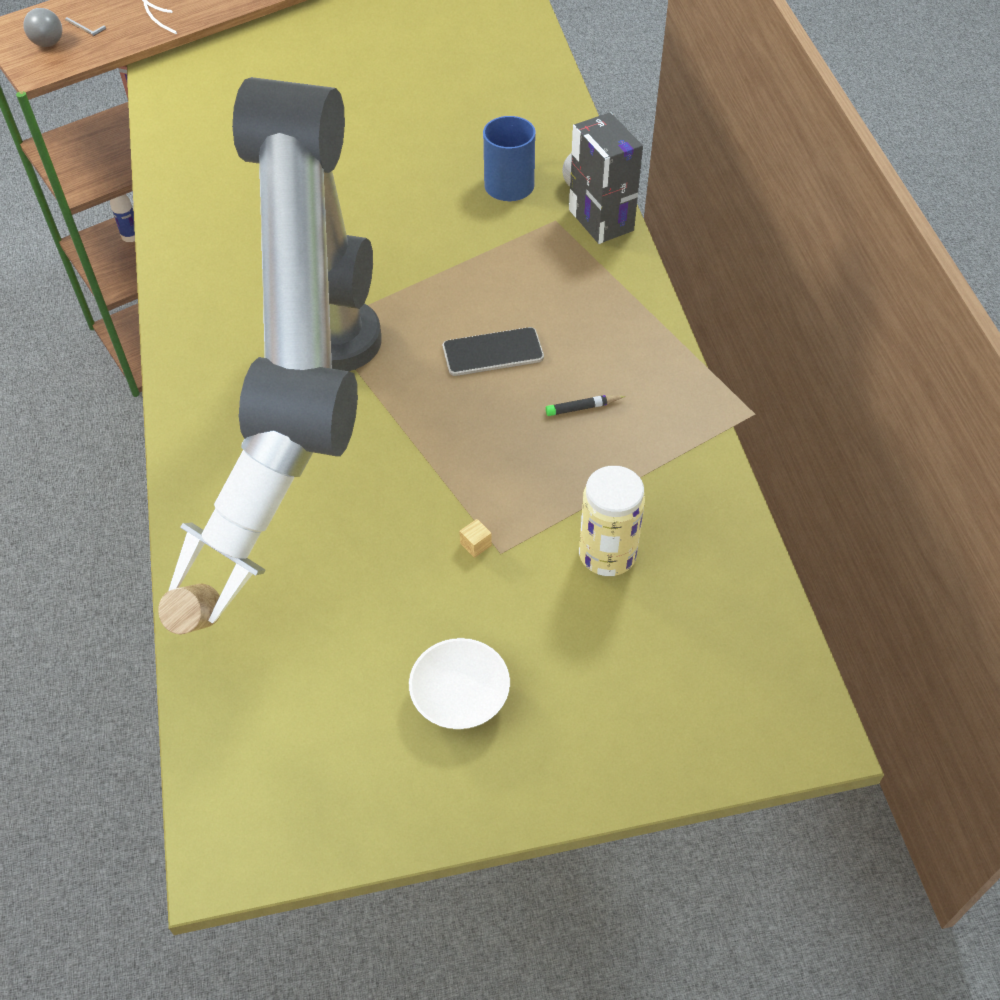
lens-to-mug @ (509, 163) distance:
191 cm
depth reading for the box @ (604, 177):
180 cm
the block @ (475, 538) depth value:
153 cm
